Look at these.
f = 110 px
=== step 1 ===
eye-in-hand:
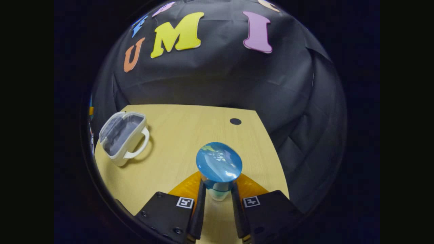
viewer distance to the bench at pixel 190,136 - 42.0 cm
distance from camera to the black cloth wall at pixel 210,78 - 53.9 cm
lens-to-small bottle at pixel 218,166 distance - 7.4 cm
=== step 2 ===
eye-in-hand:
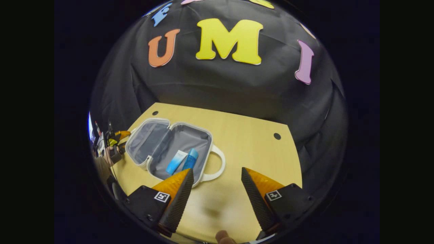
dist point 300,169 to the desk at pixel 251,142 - 34.9 cm
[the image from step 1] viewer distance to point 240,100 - 63.4 cm
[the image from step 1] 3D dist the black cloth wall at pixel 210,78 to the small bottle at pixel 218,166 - 56.9 cm
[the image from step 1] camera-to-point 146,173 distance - 23.8 cm
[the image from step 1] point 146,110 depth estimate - 57.8 cm
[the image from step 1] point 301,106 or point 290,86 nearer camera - point 290,86
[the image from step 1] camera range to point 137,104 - 66.0 cm
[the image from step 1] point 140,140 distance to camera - 35.9 cm
